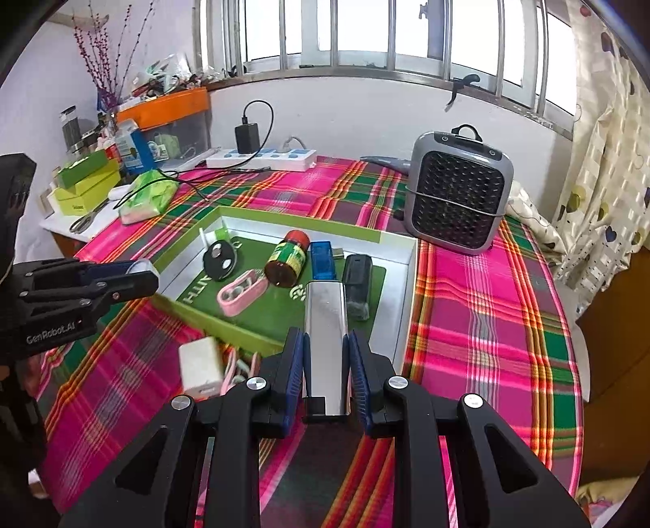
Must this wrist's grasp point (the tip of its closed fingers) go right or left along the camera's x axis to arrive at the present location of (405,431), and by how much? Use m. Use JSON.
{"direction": "right", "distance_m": 0.021}

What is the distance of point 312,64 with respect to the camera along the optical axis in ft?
1.560

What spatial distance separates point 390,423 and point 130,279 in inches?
6.72

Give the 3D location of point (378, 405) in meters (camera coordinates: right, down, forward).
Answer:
(0.017, 0.041, 0.068)

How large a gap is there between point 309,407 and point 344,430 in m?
0.070

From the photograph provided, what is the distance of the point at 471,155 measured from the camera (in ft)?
0.640

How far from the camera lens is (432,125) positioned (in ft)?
1.613

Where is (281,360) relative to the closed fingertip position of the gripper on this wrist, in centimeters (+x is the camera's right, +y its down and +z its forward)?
(-1.7, -0.4, -4.0)

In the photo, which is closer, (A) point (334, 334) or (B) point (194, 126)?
(A) point (334, 334)

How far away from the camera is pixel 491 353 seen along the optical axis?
6.86 inches

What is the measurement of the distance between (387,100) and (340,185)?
0.306 metres

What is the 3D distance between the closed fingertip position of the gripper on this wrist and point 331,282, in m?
0.033

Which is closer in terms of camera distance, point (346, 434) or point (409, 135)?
point (346, 434)

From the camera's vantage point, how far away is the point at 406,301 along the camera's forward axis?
205 mm

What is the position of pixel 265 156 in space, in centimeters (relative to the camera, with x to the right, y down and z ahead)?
(-11.8, -24.0, 46.6)

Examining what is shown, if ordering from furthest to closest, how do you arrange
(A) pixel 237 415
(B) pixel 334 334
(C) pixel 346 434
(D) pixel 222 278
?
(D) pixel 222 278
(C) pixel 346 434
(B) pixel 334 334
(A) pixel 237 415

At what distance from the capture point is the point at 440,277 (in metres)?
0.239

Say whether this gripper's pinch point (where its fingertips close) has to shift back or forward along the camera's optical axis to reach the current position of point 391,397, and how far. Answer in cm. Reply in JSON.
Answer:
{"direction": "back", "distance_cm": 5.8}

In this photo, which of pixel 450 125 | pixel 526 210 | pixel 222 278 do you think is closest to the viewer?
pixel 222 278

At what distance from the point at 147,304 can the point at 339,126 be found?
585 mm

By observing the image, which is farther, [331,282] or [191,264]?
[191,264]

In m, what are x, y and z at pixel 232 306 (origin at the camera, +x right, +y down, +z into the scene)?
(-0.076, 0.028, 0.199)

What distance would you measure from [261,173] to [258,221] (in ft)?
0.730

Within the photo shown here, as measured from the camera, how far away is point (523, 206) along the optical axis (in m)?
0.326

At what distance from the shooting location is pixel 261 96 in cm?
54.9

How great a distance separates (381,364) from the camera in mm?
86

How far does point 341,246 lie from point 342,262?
20 mm
